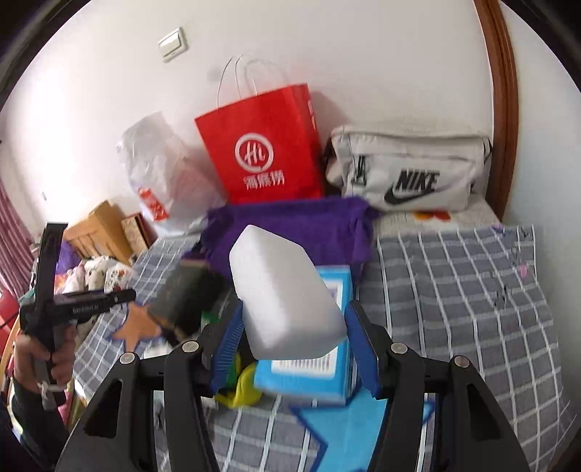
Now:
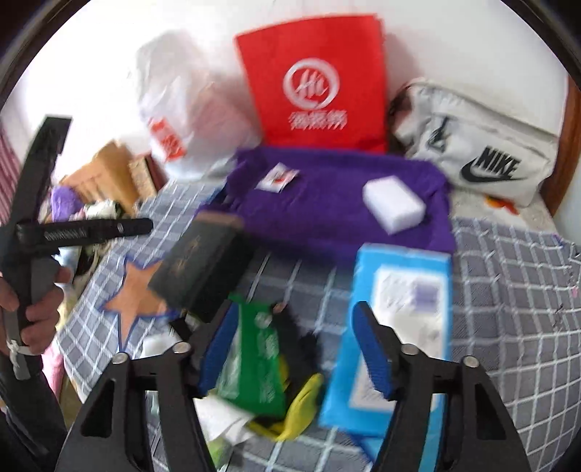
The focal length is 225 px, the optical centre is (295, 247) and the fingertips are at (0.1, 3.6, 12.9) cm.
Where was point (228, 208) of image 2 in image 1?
[203, 256]
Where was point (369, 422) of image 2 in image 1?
[288, 384]
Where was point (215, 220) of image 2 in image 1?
[192, 265]
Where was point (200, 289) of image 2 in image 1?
[183, 312]
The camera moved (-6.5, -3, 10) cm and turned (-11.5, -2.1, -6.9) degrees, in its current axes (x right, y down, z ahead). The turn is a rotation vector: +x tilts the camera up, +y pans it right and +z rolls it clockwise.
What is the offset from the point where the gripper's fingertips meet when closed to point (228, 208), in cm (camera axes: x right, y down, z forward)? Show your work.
Match in image 1: (203, 256)
Lens distortion: too large to triangulate
Depth by eye: about 34.5 cm
Right of the camera: about -10.7 cm
Down from the camera: about -6.2 cm
Offset = (right, down, depth) - fingertips = (-10.7, -6.2, 34.5) - (0.1, 3.6, 12.9) = (-10.8, -9.8, 21.6) cm
Between the fingers? no
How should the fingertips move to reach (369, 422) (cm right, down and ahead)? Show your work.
Match in image 1: (288, 384)
Lens distortion: too large to triangulate
Depth by eye: about 11.1 cm
Right of the camera: about 5.1 cm
Down from the camera: about 11.9 cm
Offset = (right, down, depth) - fingertips = (5.1, 11.9, 11.1) - (0.1, 3.6, 12.9) = (5.0, 8.3, -1.8) cm
Between the fingers? no
